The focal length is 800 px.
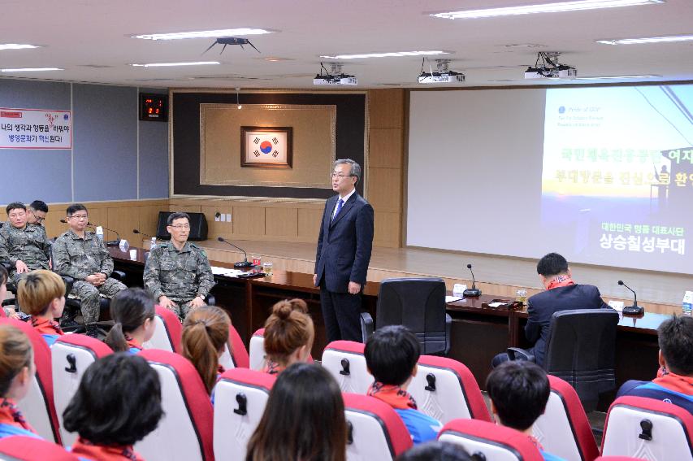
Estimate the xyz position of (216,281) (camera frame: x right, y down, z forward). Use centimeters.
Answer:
(-111, 44, 679)

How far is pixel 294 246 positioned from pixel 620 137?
16.1ft

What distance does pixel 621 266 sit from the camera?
10.6 meters

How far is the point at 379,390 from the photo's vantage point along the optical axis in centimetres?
268

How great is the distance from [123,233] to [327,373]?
11046 millimetres

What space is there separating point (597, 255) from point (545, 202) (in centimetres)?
102

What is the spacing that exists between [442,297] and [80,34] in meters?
3.55

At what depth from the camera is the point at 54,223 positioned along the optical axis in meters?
11.5

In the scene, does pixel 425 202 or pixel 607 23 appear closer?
pixel 607 23

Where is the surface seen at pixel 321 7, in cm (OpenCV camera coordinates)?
(-15, -135, 484)

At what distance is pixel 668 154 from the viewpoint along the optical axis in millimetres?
10125

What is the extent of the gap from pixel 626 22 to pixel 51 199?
8815 millimetres

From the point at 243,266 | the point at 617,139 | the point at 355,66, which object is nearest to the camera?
the point at 243,266

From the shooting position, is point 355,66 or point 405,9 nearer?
point 405,9

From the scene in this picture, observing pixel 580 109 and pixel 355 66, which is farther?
pixel 580 109

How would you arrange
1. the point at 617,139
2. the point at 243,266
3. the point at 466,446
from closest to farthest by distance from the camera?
the point at 466,446 → the point at 243,266 → the point at 617,139

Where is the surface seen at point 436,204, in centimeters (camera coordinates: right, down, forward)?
(135, -39, 1196)

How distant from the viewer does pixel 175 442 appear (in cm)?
288

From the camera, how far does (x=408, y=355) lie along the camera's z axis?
8.82 feet

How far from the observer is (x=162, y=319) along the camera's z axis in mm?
4184

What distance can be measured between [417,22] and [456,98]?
6.36m

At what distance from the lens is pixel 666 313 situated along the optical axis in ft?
27.9

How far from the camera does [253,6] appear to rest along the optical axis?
15.9 ft
